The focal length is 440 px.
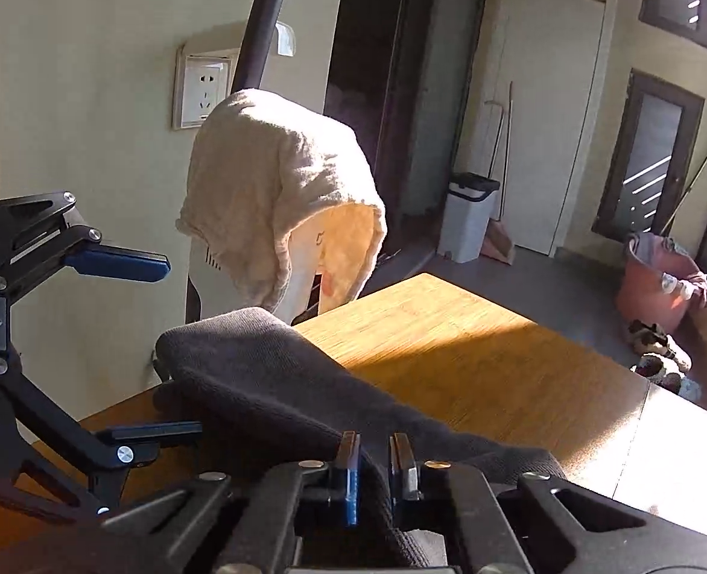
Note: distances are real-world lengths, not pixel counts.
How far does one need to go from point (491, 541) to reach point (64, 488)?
149mm

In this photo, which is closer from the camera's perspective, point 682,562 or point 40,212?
point 682,562

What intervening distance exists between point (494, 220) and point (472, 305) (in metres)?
1.783

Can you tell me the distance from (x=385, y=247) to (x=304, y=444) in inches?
62.50

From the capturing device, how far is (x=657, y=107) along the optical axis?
1.787 m

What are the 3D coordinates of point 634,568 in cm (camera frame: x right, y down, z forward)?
(4.1, 4.0, 4.6)

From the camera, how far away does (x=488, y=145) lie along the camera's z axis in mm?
2132

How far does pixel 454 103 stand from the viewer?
7.030 ft

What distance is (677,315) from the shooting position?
1514mm

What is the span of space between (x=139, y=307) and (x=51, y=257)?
0.441 metres

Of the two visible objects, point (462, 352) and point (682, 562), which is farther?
point (462, 352)

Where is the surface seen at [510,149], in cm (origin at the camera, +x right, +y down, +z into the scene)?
(78.6, -71.3, 211.8)

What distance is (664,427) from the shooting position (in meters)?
0.285

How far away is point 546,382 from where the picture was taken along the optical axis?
1.073 feet

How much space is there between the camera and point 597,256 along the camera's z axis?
2187 mm

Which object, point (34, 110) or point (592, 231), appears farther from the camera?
point (592, 231)

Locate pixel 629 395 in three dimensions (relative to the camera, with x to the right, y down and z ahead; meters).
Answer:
(0.234, 0.087, 0.321)

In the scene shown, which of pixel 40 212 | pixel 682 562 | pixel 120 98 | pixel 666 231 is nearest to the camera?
pixel 682 562

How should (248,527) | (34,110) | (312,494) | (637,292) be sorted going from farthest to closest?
(637,292) → (34,110) → (312,494) → (248,527)

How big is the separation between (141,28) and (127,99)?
0.085m

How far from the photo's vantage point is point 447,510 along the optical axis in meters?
0.077

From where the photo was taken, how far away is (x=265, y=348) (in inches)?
8.89

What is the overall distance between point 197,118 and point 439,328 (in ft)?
1.295
